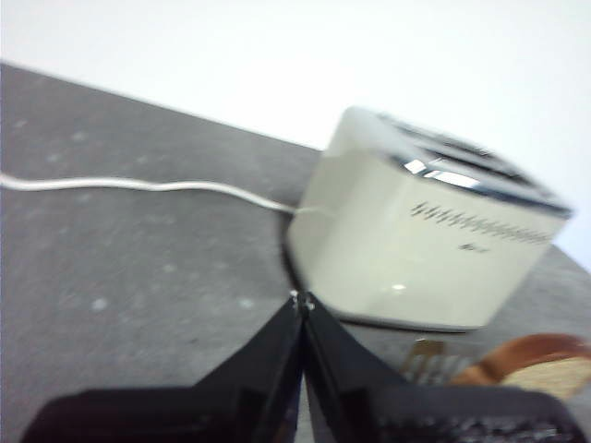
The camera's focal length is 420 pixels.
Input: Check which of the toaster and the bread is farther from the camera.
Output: The toaster
